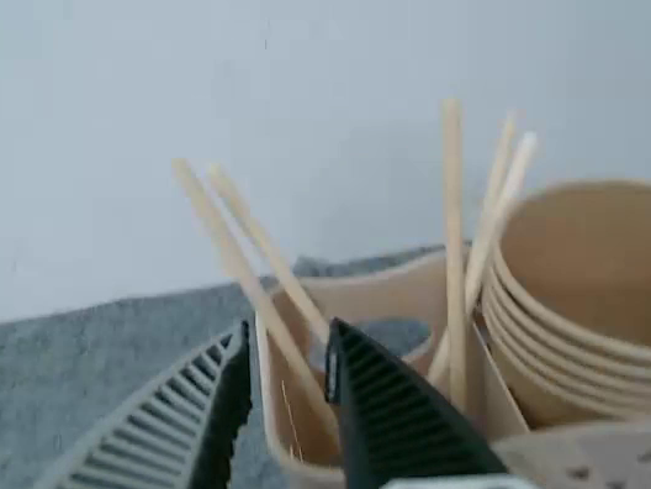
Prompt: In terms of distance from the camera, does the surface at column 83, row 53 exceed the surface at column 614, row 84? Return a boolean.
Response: false

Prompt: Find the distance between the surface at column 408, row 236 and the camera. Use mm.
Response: Looks like 426mm.

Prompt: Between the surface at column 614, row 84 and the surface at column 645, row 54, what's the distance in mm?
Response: I get 24mm.

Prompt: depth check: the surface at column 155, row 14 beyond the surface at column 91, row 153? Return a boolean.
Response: false

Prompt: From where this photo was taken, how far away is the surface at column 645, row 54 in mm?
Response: I'd estimate 356mm.

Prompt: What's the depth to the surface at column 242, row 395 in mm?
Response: Roughly 117mm.

